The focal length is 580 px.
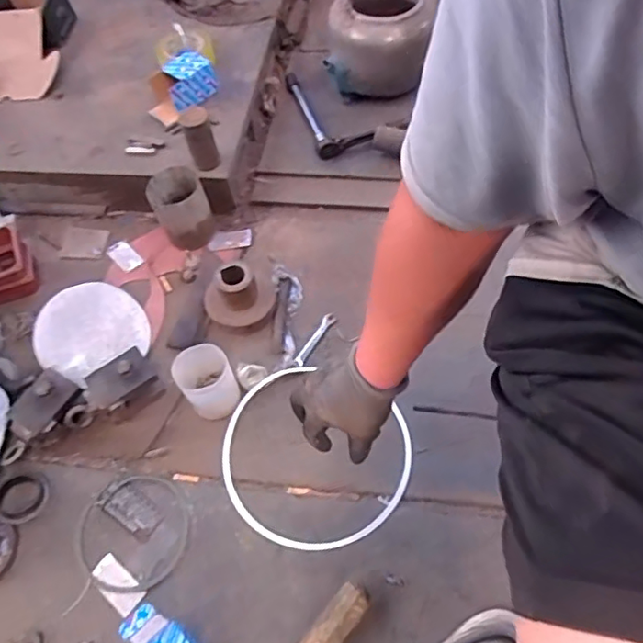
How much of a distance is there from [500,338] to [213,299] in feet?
2.16

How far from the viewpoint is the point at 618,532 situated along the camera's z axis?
0.28 metres

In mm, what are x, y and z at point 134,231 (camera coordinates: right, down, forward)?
(-365, -175, 1132)

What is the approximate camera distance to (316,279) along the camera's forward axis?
1.01 meters

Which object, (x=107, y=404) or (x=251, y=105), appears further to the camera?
(x=251, y=105)

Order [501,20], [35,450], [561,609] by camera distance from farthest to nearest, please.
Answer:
1. [35,450]
2. [561,609]
3. [501,20]

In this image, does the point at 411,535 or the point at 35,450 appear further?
the point at 35,450

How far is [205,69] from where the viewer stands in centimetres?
112.8

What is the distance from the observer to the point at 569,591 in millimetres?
276

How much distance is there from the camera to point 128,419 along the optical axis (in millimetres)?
897

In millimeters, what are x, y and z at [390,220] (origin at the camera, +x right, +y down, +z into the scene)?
(56, -82, 472)

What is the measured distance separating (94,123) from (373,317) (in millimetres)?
920

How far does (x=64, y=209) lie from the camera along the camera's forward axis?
1165 millimetres

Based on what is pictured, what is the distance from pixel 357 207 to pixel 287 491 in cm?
54.0

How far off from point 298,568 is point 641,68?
0.71 m

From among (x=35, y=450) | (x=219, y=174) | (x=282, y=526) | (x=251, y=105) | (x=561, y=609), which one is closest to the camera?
(x=561, y=609)

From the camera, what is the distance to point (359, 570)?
2.502 feet

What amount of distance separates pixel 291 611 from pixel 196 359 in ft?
1.18

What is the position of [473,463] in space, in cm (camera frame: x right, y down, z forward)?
(21.2, 19.8, 80.9)

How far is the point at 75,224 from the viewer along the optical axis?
1151 millimetres

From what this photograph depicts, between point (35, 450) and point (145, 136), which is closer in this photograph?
point (35, 450)

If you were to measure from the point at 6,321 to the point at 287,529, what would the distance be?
2.068 ft

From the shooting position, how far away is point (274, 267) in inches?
40.51
